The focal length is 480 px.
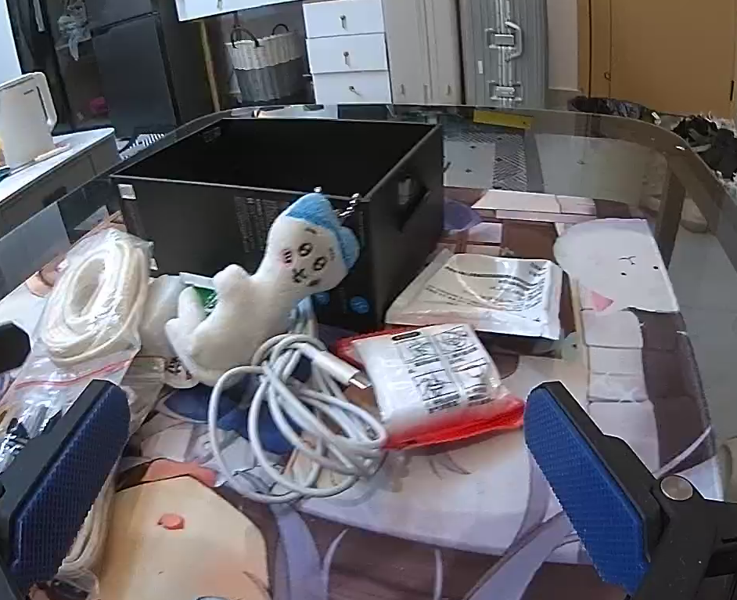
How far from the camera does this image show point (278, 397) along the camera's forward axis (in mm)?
160

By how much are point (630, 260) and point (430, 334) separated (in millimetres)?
163

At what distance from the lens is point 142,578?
0.447 feet

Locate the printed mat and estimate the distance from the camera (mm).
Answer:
(382, 587), 137 mm

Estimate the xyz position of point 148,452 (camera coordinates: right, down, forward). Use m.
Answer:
(-0.093, 0.068, 0.184)

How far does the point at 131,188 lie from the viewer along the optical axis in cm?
25.4

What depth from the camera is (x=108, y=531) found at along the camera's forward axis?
150 millimetres

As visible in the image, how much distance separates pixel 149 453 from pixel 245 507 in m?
0.052

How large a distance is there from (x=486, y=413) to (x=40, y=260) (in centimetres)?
36.9

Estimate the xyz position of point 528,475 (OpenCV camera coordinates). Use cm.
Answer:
(6.1, 6.8, 16.7)

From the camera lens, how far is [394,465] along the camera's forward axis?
177 millimetres

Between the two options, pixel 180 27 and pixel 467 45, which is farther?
pixel 180 27

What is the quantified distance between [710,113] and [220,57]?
97.51 inches

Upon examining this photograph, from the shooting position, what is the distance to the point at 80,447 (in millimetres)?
77

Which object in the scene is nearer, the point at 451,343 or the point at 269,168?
the point at 451,343

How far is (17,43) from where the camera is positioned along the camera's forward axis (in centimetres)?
205.6

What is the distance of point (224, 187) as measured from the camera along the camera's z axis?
0.223 m

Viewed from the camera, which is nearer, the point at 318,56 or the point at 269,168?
the point at 269,168
